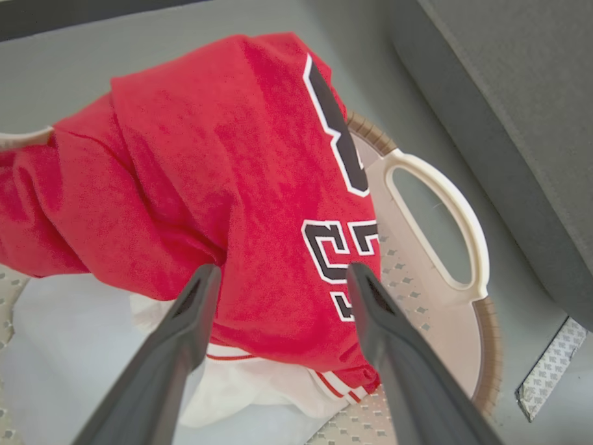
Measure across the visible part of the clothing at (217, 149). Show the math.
Real size ≈ 14.8 cm
Endpoints: (157, 299), (264, 36)
Apparent size = √((264 - 157)² + (299 - 36)²) = 284 px
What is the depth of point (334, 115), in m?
0.170
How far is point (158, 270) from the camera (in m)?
0.161
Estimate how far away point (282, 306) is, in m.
0.181
